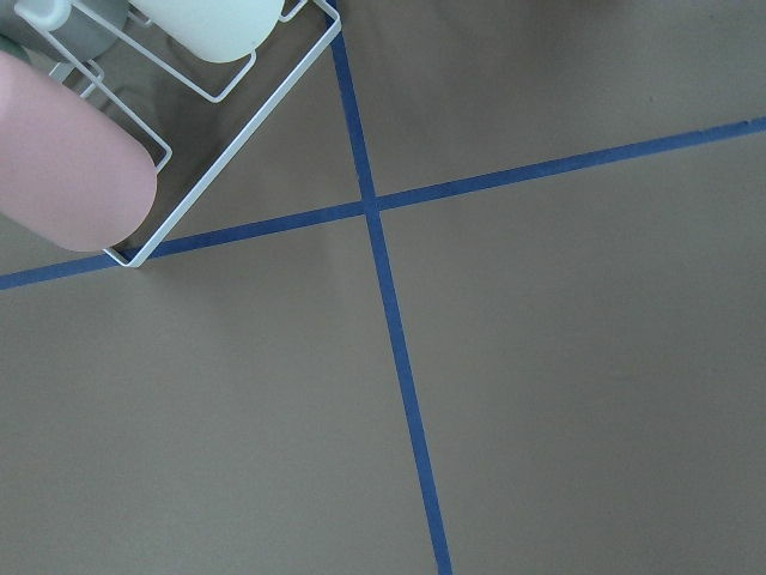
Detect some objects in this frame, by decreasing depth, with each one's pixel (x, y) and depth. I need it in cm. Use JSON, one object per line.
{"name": "gray cup", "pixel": [80, 35], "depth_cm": 29.1}
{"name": "pink cup", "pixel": [70, 175], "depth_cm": 27.7}

